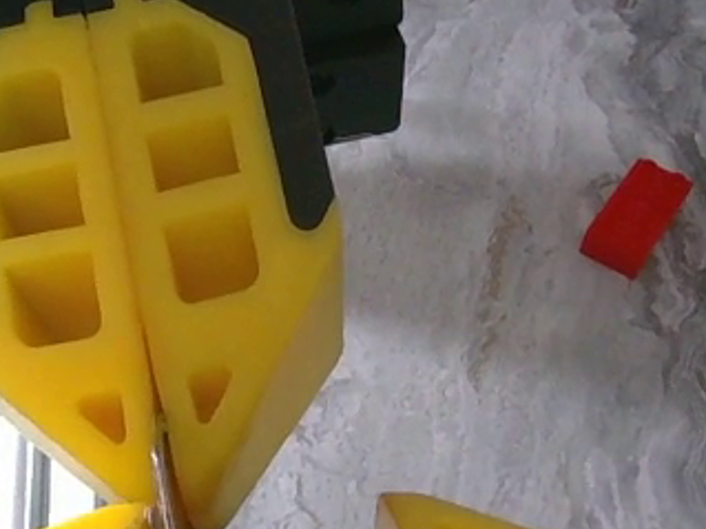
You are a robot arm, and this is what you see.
Q: Because of the small red block at pixel (x=647, y=200), which side of the frame is the risky lane, right or left?
A: right
Q: With the camera held level facing south, which way from centre lies the small red block at pixel (x=647, y=200), east or west?
A: west
